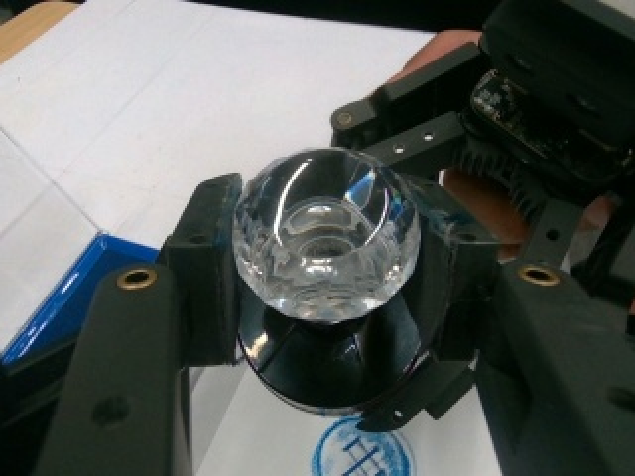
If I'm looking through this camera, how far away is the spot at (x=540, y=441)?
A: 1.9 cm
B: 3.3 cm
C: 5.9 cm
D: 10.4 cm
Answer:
C
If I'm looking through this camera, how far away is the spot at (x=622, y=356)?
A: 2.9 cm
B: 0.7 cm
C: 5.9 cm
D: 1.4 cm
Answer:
C
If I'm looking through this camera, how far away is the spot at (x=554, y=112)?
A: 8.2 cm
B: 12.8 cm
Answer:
B
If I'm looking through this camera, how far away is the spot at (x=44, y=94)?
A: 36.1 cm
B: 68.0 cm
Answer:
A
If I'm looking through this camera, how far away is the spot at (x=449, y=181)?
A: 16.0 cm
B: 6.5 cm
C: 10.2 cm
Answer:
A
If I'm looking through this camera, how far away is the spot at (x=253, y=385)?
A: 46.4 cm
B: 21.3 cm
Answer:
B
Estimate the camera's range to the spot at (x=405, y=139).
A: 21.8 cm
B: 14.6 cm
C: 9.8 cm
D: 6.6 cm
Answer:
B
